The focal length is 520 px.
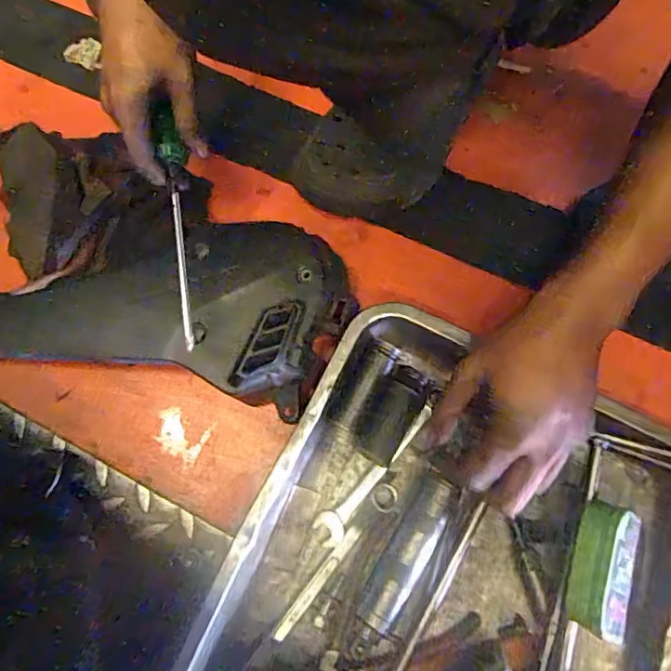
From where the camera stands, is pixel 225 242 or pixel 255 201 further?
pixel 255 201

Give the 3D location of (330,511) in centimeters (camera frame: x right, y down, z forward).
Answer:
(-0.5, 13.5, 43.3)

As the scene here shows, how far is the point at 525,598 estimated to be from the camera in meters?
0.42

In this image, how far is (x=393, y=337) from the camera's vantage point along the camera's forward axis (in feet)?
1.43

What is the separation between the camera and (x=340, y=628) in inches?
16.08

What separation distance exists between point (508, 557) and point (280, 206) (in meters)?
0.36

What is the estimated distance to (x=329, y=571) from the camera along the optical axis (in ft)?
1.39

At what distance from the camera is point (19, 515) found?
1.368ft

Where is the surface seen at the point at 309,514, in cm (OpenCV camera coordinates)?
(-2.1, 13.7, 43.2)

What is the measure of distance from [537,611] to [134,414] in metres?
0.35

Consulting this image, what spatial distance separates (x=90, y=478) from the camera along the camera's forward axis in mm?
436

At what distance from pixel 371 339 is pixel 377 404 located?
0.05m

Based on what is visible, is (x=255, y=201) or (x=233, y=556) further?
(x=255, y=201)

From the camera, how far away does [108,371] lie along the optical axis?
0.46 meters

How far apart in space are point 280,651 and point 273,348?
0.706 feet

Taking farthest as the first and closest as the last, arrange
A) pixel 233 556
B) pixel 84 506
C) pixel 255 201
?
pixel 255 201
pixel 84 506
pixel 233 556

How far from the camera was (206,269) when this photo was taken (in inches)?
17.49

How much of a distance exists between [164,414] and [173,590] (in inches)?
5.16

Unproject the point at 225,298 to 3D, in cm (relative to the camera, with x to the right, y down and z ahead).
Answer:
(-9.3, -3.3, 43.2)

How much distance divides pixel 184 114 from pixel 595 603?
0.43 metres

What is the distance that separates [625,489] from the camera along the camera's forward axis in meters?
0.44

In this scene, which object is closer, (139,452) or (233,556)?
(233,556)

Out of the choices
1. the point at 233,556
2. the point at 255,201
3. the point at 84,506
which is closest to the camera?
the point at 233,556
